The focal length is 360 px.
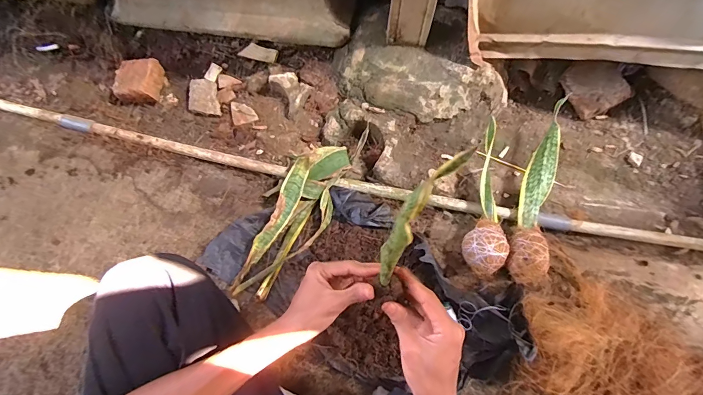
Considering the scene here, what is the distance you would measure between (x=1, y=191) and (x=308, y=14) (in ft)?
2.435

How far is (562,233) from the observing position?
72.5 centimetres

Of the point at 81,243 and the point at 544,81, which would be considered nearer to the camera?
the point at 81,243

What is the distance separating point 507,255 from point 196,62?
76.6cm

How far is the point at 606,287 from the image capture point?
659mm

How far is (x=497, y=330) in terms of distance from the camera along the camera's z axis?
0.605 m

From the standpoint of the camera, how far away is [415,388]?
0.372 meters

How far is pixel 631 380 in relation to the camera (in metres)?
0.541

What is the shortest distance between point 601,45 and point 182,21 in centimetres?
85.8

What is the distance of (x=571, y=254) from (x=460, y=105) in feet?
1.181

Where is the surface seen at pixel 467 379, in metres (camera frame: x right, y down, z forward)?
(0.198, 0.311, 0.618)

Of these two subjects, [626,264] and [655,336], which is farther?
[626,264]

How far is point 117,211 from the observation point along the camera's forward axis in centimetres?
73.4

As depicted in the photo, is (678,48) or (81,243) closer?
(678,48)

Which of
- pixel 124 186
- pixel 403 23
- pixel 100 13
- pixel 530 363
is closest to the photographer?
pixel 530 363

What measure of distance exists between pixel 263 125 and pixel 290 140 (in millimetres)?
82

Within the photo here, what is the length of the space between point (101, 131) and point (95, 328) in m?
0.517

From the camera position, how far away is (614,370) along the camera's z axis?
0.551 metres

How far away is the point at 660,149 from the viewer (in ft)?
2.618

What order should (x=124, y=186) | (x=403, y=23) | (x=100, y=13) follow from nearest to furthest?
(x=403, y=23)
(x=124, y=186)
(x=100, y=13)

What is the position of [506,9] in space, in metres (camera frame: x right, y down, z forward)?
(0.271, -0.329, 0.631)

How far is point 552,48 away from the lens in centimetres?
68.2

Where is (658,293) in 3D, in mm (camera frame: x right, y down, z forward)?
(584, 182, 686)
